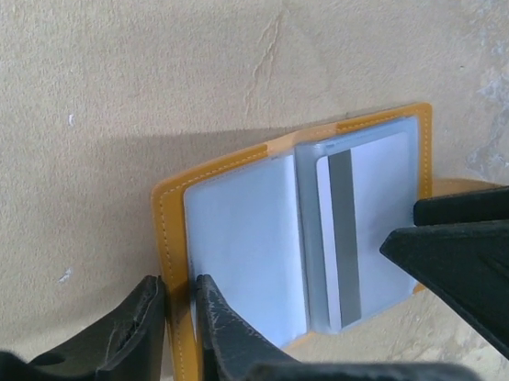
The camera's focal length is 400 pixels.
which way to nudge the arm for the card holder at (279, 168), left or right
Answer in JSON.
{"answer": "right"}
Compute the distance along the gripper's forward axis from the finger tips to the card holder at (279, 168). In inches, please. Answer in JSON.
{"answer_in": 1.8}
